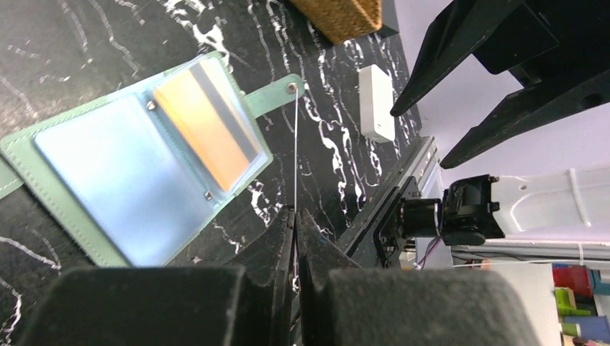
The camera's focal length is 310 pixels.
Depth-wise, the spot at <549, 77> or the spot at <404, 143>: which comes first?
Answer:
the spot at <549, 77>
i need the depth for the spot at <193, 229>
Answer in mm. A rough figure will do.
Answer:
about 213 mm
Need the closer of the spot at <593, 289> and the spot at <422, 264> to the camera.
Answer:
the spot at <422, 264>
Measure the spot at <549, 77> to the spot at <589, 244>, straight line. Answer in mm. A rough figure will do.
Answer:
about 658 mm
